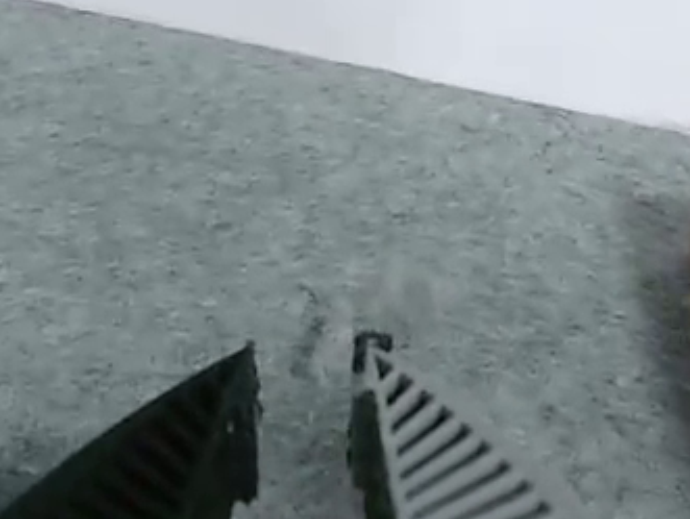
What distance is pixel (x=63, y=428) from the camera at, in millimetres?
269 millimetres
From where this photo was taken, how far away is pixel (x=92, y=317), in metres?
0.307 metres
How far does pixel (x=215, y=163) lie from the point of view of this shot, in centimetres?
39.1 centimetres
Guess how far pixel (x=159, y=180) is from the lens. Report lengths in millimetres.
377 millimetres
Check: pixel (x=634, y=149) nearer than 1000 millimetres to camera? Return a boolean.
True
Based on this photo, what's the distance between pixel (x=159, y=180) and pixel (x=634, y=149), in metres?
0.218 metres
